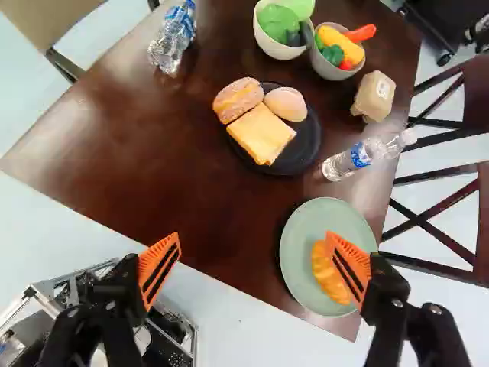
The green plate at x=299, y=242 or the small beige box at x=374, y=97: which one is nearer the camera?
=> the green plate
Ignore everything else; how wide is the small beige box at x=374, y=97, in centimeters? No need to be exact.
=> 10 centimeters
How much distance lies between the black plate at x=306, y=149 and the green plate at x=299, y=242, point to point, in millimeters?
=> 230 millimeters
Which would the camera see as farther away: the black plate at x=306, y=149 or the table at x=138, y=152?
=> the black plate
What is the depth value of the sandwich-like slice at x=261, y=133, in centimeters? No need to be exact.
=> 40 centimeters
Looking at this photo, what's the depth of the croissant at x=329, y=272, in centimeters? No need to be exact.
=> 38 centimeters
